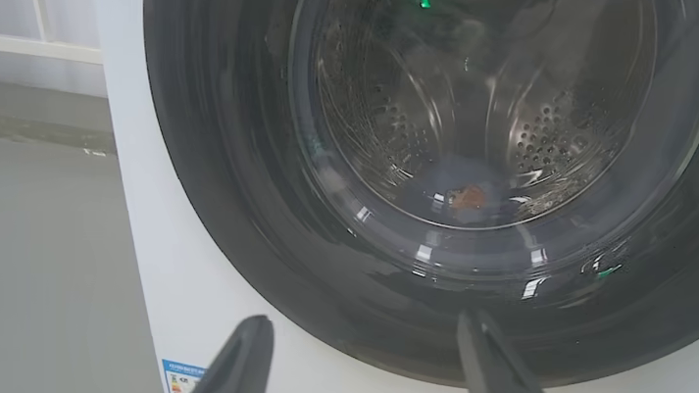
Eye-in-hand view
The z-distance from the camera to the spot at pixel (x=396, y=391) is 47 cm.
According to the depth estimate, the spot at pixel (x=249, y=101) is 34 cm from the camera.
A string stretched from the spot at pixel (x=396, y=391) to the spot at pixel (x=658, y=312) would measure 25 cm.
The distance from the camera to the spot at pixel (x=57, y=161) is 107 cm.
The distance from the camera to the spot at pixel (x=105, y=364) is 64 cm.
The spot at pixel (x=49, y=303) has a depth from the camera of 73 cm.
